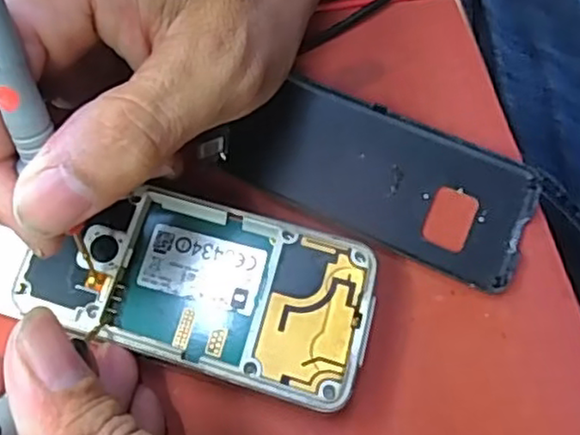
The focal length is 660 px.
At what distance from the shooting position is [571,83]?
454 millimetres

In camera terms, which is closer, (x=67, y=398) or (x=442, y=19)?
(x=67, y=398)

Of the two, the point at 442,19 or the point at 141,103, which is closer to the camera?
the point at 141,103

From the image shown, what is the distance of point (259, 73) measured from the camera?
0.538 feet

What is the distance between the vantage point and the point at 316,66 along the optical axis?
237 mm

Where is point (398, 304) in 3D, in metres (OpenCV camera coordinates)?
(0.031, 0.026, 0.207)

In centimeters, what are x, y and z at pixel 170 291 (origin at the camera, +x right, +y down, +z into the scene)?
(-3.5, 2.2, 19.2)

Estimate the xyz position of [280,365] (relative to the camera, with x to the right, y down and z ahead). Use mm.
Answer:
(-3, 39, 181)

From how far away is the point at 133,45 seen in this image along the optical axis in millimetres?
159

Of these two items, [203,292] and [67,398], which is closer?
[67,398]

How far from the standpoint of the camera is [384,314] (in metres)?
0.206

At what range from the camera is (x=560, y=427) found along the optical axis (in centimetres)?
19.6

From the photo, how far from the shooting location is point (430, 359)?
0.202 metres

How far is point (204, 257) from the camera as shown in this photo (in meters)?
0.197

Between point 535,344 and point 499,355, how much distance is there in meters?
0.011

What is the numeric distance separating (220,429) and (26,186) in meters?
0.090

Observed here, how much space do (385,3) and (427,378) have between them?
0.437ft

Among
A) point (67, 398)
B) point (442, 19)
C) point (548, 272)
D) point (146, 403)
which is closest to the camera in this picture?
point (67, 398)

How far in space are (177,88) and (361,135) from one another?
9.1cm

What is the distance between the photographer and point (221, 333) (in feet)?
0.622

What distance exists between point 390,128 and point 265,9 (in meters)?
0.073

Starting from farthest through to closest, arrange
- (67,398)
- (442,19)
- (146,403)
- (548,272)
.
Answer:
(442,19) > (548,272) > (146,403) > (67,398)
